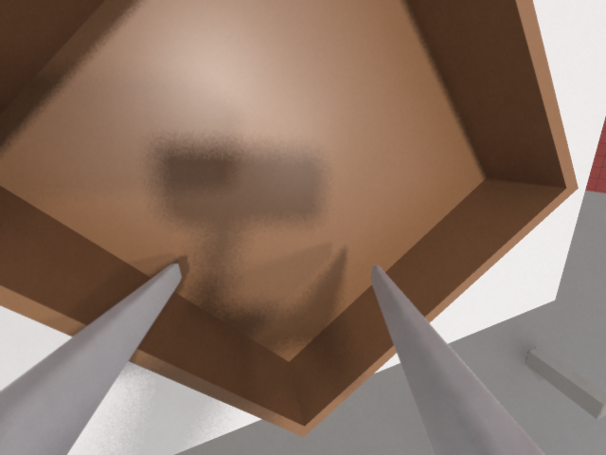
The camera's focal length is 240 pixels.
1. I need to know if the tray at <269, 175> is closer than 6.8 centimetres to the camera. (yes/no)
No
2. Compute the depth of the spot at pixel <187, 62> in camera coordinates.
8.1 centimetres
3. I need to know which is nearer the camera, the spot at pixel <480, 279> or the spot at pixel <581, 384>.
The spot at pixel <480, 279>
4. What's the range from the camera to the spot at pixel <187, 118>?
8.6 centimetres
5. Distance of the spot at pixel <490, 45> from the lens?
8.2 centimetres
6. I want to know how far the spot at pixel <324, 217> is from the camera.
11.3 centimetres
